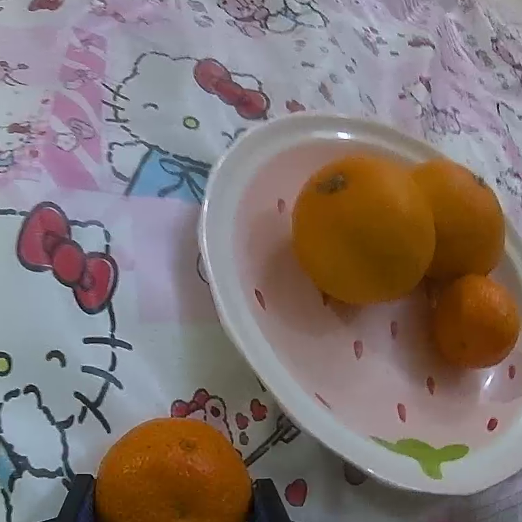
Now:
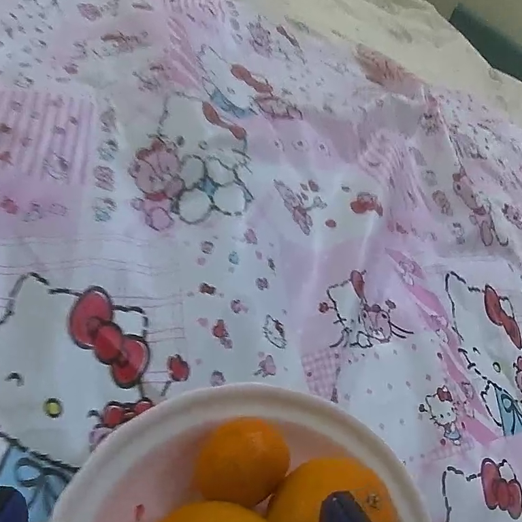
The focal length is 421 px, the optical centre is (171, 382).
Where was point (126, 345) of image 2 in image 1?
[246, 93]
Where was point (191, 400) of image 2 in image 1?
[316, 116]
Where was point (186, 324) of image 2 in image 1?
[296, 83]
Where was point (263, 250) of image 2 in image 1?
[345, 51]
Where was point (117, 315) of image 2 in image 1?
[234, 77]
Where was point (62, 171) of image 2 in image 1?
[159, 1]
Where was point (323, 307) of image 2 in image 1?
[402, 96]
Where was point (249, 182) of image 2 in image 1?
[323, 12]
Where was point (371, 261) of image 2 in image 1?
[434, 76]
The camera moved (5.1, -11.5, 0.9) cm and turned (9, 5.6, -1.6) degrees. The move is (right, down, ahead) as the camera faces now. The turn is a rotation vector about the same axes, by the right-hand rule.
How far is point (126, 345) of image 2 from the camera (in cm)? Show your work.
Match in image 1: (246, 93)
Lens distortion: too large to triangulate
Depth by eye ≈ 21.9 cm
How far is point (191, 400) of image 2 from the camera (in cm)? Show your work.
Match in image 1: (316, 116)
Lens distortion: too large to triangulate
Depth by eye ≈ 19.5 cm
